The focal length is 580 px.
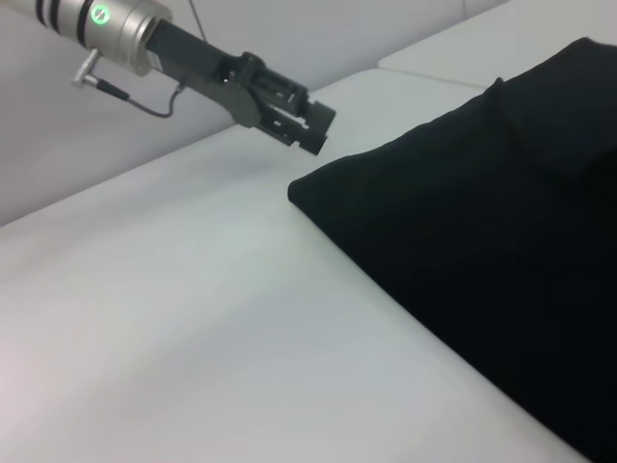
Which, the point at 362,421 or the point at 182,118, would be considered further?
the point at 182,118

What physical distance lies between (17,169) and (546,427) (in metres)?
0.625

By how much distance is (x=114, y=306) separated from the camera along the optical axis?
0.451m

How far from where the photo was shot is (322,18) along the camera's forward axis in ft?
2.539

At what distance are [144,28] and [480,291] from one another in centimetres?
33.9

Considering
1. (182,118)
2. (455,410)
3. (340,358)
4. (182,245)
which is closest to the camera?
(455,410)

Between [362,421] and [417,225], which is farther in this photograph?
[417,225]

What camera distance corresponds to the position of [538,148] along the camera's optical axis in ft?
1.554

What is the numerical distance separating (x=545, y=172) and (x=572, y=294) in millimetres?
146

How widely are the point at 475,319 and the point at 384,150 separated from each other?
0.255 metres

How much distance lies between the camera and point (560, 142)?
472 mm

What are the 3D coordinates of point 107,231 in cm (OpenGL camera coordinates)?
(-20.4, 0.3, -57.9)

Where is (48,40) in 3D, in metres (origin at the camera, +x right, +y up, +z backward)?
(-0.288, 0.209, -0.640)

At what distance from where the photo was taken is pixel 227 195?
57.2 cm

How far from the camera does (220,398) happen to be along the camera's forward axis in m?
0.329

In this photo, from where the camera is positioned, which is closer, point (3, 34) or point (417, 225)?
point (417, 225)

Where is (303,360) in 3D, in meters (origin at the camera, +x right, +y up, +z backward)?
(-0.006, -0.073, -0.336)

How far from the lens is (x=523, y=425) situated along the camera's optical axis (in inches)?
10.23

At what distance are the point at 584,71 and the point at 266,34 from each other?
14.89 inches

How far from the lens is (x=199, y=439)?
1.008 feet

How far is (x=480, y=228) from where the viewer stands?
15.72 inches

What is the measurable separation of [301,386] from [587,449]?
14.2 centimetres

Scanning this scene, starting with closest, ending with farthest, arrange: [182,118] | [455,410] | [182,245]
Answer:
[455,410] < [182,245] < [182,118]
